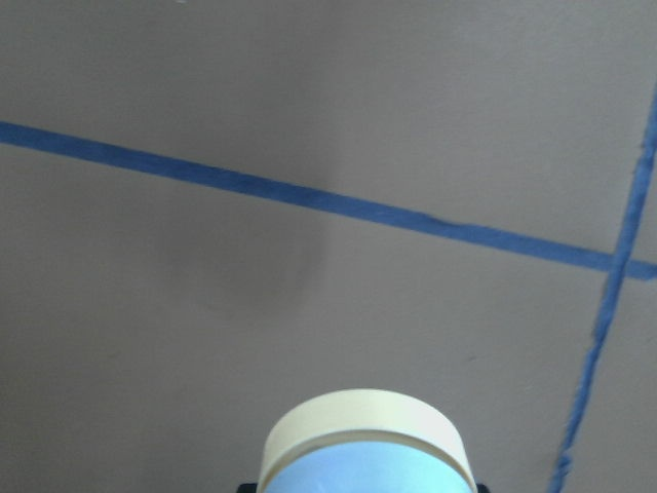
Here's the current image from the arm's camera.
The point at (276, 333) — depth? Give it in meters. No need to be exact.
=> approximately 0.25m
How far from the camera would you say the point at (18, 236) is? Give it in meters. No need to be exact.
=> approximately 0.24m
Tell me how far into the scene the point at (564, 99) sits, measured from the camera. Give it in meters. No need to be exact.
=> approximately 0.25m
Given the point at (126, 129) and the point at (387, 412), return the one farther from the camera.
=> the point at (126, 129)
